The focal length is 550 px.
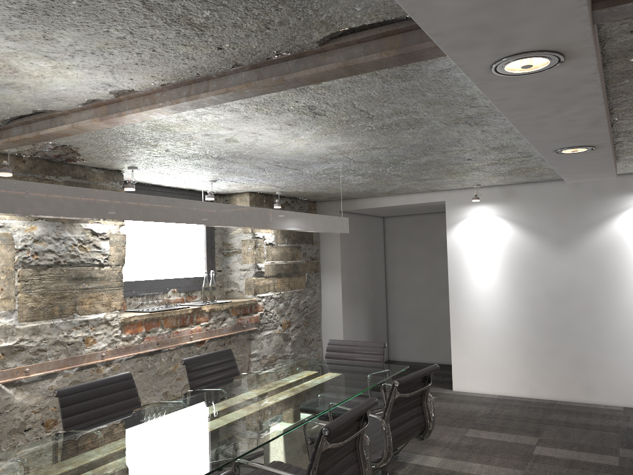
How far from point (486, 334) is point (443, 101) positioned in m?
3.76

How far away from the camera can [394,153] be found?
3709mm

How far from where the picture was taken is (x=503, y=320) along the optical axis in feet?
18.4

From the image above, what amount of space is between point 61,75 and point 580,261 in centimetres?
482

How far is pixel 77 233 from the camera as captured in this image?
3746 mm

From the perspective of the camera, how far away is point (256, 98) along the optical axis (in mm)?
2360

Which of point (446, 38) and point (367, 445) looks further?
point (367, 445)

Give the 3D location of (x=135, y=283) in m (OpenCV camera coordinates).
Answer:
(-1.53, 0.39, 4.63)

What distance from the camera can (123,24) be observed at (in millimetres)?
1599

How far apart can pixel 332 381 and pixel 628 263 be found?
336cm

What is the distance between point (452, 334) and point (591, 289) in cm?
143

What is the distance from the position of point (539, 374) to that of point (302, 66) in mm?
4631

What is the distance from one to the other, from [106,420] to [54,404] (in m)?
1.17

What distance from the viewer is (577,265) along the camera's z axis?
5.27m

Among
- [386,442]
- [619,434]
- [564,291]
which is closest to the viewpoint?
[386,442]

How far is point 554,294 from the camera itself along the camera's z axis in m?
5.37

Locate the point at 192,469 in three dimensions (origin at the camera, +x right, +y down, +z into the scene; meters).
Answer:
(-0.45, 0.83, 1.97)

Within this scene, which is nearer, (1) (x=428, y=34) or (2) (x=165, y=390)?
(1) (x=428, y=34)

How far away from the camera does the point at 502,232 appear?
563 centimetres

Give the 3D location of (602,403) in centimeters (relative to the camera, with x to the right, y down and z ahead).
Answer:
(269, 156, 515)

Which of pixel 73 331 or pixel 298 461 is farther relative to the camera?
pixel 73 331

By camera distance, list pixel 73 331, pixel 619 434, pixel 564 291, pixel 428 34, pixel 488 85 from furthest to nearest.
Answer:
pixel 564 291
pixel 619 434
pixel 73 331
pixel 488 85
pixel 428 34

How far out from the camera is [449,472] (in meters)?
3.65
